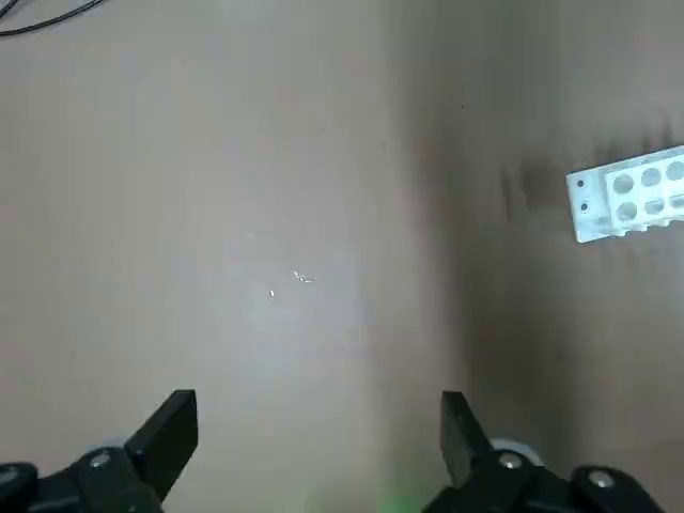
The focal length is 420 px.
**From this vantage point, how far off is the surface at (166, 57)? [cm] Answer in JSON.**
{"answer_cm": 56.5}

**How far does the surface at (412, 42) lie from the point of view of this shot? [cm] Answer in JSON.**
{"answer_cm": 55.3}

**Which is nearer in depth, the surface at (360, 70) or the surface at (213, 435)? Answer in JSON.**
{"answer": "surface at (360, 70)"}

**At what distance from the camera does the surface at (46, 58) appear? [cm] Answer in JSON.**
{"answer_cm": 56.9}

